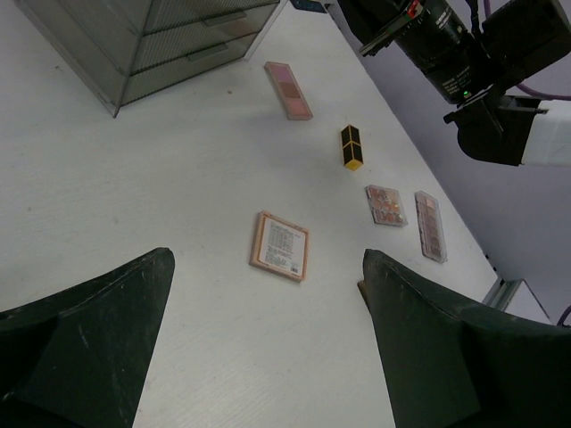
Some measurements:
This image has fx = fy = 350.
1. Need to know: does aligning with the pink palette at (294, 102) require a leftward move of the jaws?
No
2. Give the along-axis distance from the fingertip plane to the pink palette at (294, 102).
40.7 centimeters along the approach axis.
